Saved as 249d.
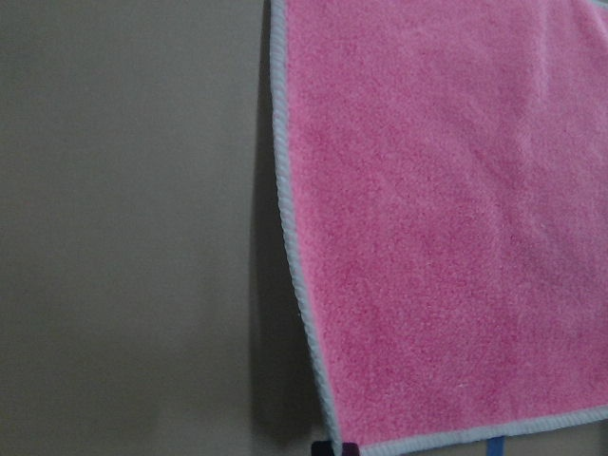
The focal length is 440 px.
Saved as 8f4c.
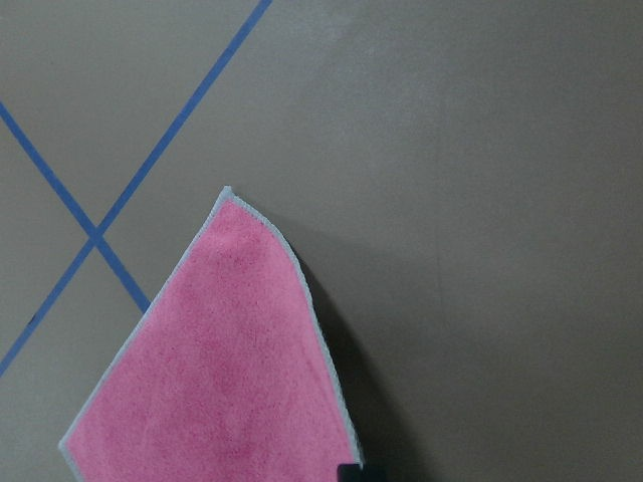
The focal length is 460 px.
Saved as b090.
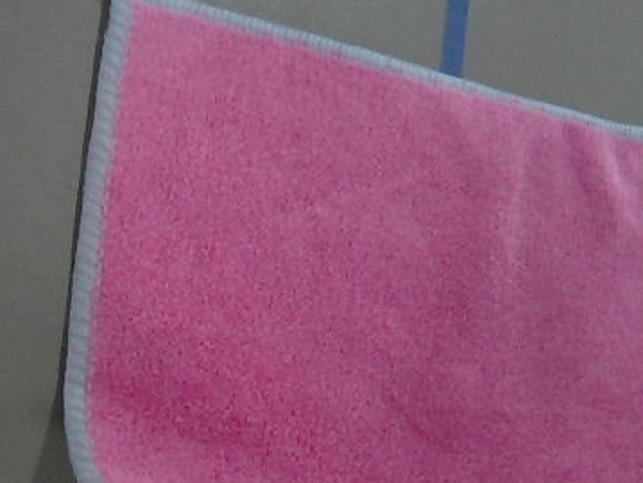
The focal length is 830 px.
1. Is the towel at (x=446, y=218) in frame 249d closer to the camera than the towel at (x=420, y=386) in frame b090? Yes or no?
yes
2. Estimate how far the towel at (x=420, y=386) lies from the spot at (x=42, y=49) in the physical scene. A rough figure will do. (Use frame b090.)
15cm
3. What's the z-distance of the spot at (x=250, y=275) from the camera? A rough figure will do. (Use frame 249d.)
17cm
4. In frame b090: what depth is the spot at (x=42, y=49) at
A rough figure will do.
23cm
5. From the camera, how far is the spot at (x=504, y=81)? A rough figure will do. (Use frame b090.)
31cm
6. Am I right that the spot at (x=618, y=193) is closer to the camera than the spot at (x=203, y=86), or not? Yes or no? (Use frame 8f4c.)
yes
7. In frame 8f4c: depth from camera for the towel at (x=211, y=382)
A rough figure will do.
31cm
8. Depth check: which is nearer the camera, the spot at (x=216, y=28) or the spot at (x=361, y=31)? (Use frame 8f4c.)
the spot at (x=361, y=31)
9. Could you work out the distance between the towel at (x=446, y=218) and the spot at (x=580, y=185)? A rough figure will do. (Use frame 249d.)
9cm
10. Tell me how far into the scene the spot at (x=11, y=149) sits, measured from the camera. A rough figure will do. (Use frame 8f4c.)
46cm
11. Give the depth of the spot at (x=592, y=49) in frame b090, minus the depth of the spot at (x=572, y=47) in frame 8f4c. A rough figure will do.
9cm
